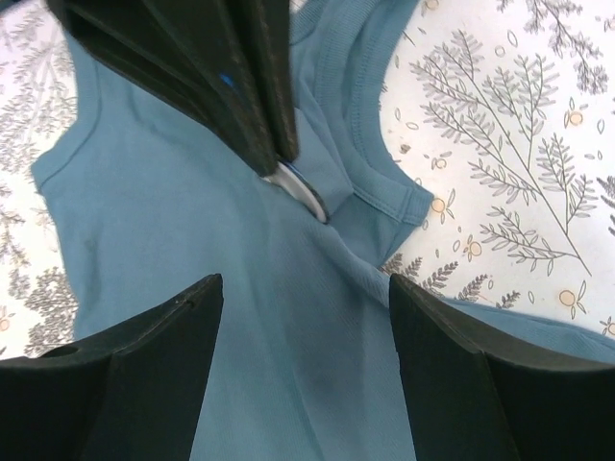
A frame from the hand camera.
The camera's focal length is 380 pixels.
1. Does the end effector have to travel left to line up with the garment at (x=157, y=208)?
yes
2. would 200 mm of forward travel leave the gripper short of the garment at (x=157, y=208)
no
